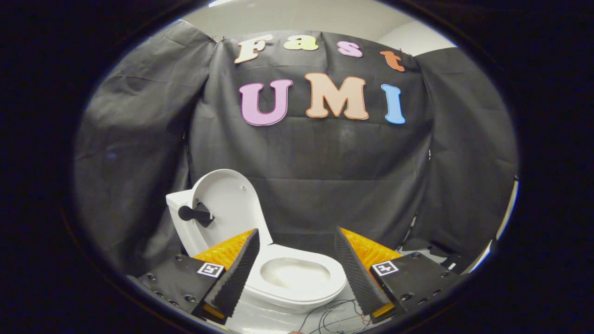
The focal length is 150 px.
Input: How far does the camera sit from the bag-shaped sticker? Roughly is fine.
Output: bag-shaped sticker not found
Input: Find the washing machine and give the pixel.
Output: washing machine not visible
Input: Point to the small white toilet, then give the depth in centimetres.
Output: column 297, row 283, 47 cm
